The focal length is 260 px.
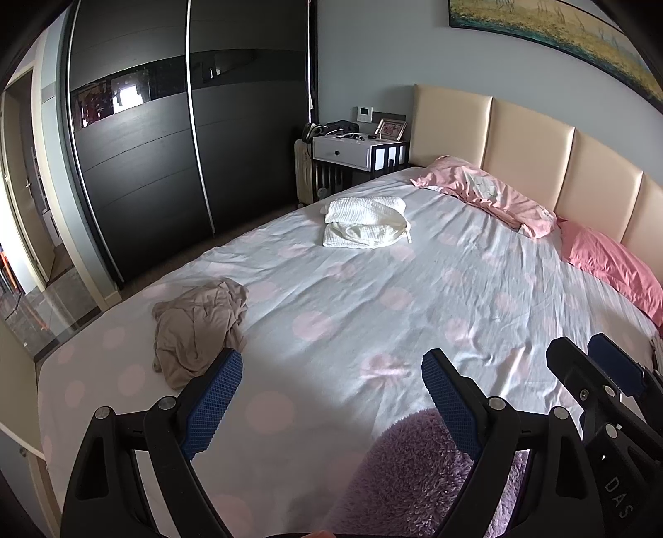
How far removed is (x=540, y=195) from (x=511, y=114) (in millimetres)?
453

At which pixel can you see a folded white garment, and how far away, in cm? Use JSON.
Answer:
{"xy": [365, 221], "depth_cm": 75.1}

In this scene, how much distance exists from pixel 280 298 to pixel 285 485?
361mm

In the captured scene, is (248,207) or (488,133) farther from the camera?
(248,207)

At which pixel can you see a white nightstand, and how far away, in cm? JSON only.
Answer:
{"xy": [352, 150], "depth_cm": 147.2}

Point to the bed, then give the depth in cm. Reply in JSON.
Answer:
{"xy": [373, 298], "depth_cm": 51.5}

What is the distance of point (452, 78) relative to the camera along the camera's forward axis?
104.9cm

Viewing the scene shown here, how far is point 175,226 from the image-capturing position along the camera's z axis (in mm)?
1354

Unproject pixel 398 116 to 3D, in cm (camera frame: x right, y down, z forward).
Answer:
(47.8, -116.3, 151.0)

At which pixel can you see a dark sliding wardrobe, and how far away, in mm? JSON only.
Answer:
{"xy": [165, 145], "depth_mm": 1069}

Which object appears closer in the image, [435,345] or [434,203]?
[435,345]

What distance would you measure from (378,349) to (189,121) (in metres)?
1.512

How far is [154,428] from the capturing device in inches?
2.24

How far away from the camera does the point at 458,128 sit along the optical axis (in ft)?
3.758

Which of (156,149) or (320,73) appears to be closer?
(156,149)

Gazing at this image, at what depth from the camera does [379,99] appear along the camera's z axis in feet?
5.068

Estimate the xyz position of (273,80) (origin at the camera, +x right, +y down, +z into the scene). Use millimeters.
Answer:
(-372, -1276, 1233)

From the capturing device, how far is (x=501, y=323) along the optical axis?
1.465 feet

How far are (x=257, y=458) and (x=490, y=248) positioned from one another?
78.9 cm

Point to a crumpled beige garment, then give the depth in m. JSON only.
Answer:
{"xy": [199, 326], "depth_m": 0.419}

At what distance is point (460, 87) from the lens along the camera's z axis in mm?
1051

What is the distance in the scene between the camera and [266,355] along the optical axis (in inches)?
16.23
